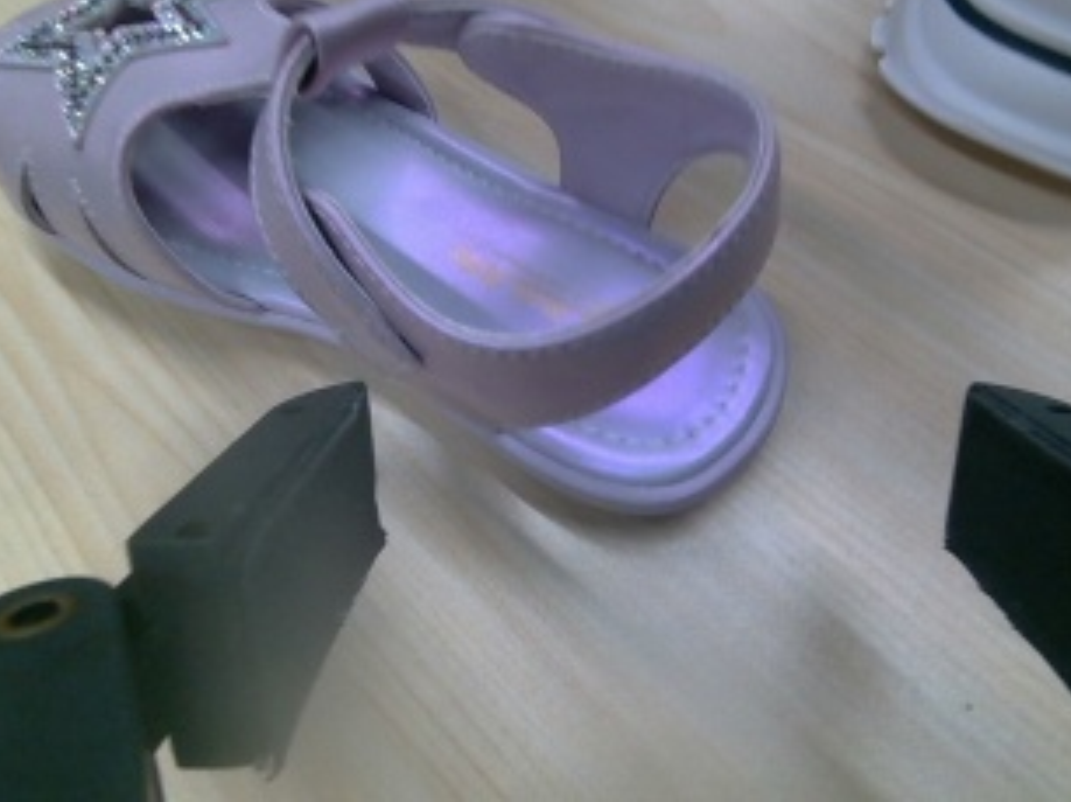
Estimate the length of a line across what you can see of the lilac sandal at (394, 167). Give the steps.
Physical size ≈ 15.8 cm
Edges: (49, 4), (786, 353)
Size in pixels = sqrt((786 - 49)^2 + (353 - 4)^2) = 815 px
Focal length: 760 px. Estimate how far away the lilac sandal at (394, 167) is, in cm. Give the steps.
Depth = focal length * physical size / size in pixels = 760 * 15.8 / 815 = 14.7 cm
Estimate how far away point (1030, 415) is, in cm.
8.5
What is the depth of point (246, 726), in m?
0.066
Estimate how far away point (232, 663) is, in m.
0.064
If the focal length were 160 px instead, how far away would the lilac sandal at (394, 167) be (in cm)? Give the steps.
Depth = focal length * physical size / size in pixels = 160 * 15.8 / 815 = 3.1 cm
